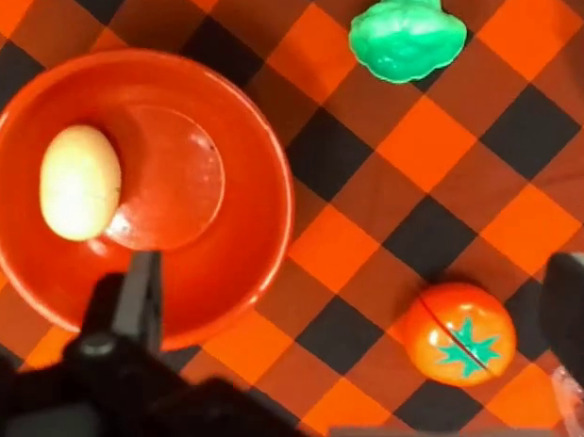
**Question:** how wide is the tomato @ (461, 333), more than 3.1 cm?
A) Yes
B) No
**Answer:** A

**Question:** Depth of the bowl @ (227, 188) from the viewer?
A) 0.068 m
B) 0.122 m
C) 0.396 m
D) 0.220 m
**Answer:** C

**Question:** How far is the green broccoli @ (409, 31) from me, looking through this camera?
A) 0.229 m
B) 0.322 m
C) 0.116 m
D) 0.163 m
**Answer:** B

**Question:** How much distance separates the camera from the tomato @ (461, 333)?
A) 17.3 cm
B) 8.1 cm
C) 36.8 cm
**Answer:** C

